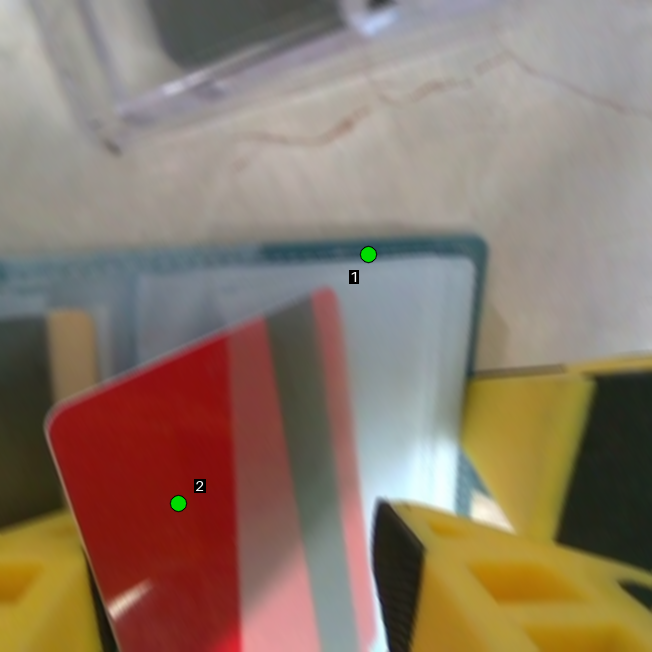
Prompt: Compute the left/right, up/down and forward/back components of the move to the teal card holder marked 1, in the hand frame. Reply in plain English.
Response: In gripper coordinates, the offset from the fingertips to the teal card holder marked 1 is 2 centimeters to the right, 4 centimeters up and 4 centimeters forward.

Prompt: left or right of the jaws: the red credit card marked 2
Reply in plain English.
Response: The side of the gripper that the red credit card marked 2 is on is the left.

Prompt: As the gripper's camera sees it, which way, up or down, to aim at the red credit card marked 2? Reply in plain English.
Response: The gripper, to aim squarely at the red credit card marked 2, must move in the image up.

